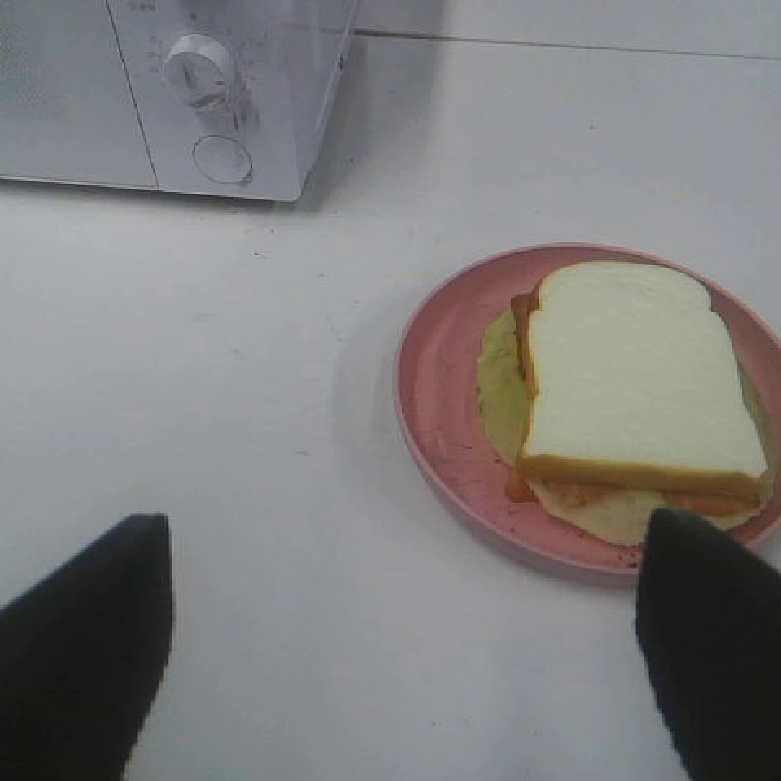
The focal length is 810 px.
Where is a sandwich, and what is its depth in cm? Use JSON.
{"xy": [622, 410], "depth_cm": 37.5}
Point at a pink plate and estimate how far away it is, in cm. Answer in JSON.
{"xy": [436, 410], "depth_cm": 43.1}
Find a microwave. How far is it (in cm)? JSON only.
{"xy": [170, 96], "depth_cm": 47.5}
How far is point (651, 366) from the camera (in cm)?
39.2
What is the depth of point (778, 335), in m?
0.48
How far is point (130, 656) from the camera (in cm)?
10.2
